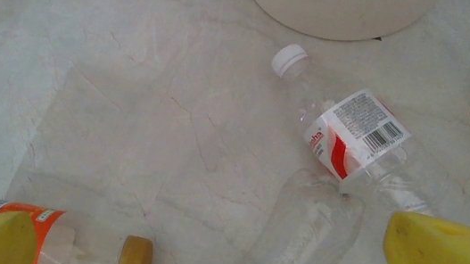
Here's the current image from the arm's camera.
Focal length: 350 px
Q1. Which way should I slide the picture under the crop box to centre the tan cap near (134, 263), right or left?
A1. Right.

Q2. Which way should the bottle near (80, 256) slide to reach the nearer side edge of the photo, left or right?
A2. Left.

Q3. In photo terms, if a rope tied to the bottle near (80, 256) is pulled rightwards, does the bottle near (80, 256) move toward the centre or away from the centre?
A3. Toward the centre.

